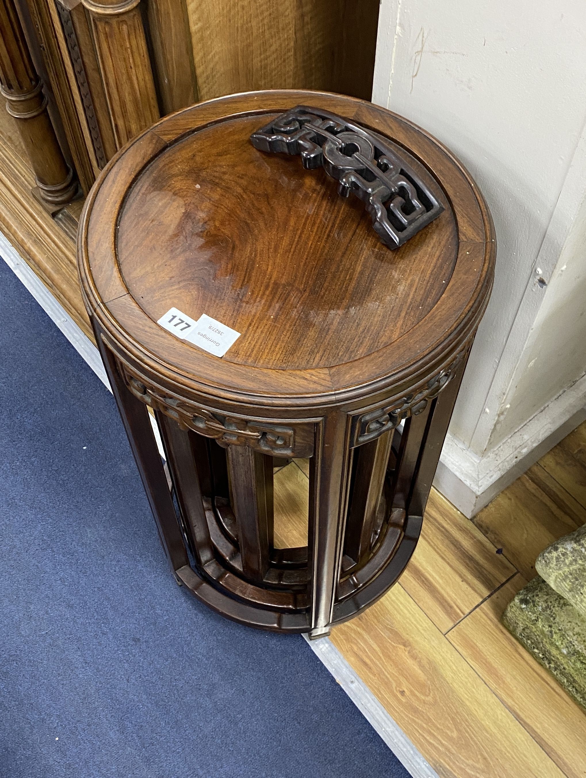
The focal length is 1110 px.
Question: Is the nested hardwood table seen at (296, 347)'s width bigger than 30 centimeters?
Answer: yes

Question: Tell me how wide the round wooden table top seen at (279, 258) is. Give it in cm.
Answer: ~42 centimeters

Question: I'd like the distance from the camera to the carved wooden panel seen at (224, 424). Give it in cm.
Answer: ~109 centimeters

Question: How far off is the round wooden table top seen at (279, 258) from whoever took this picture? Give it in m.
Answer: ~1.15 meters

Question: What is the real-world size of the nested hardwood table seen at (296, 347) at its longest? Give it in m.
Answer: ~0.57 meters

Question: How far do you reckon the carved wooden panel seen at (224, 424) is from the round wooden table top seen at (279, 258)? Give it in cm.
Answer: ~19 centimeters

